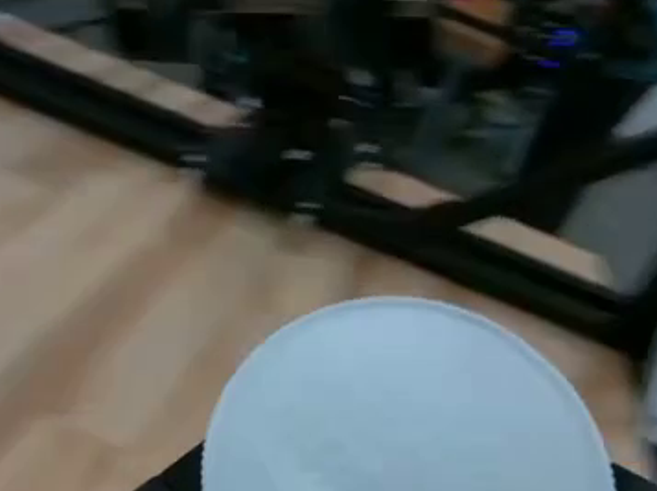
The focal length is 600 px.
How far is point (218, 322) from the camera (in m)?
0.409
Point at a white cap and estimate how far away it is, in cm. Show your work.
Position in the image: (407, 479)
Endpoints: (203, 475), (611, 475)
Apparent size = 611 - 203 = 408 px
Physical size ~ 4.5 cm
Depth = focal length * physical size / apparent size = 600 * 4.5 / 408 = 6.6 cm
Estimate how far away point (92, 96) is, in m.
0.591
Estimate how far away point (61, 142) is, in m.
0.530
